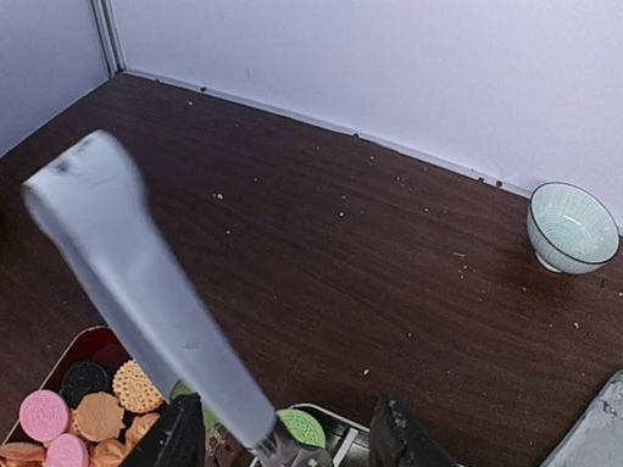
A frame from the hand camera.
1. Holding the camera still, in which sideways direction must the tan cookie at x=135, y=390 be moved to be centred in the image?
right
2. Given the location of the red tray at x=95, y=344, what camera-frame translation (left/right, up/down, forward/back) would bring the tan cookie at x=135, y=390 to it? (Unit: cm) No need to be exact.
5 cm left, then 2 cm up, then 3 cm forward
